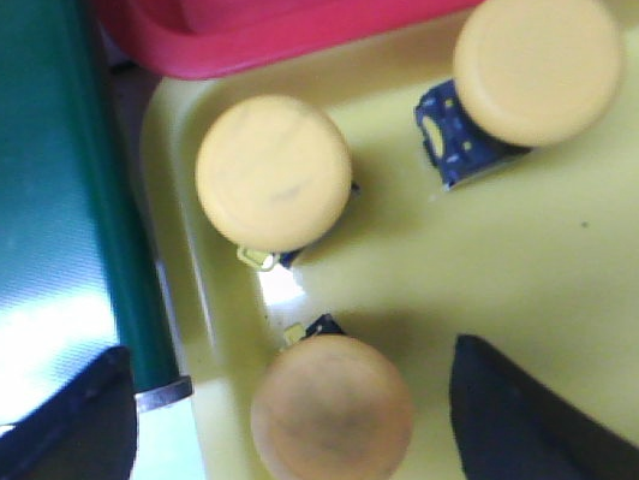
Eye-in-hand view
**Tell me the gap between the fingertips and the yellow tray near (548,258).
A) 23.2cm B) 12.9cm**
B

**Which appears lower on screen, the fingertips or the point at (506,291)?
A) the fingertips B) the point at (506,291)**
A

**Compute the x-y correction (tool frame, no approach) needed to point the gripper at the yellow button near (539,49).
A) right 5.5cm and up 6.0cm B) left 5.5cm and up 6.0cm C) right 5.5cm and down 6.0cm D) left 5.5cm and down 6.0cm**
A

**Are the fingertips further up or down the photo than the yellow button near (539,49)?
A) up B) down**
B

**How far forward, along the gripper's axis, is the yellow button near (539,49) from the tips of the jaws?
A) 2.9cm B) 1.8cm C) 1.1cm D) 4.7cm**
D

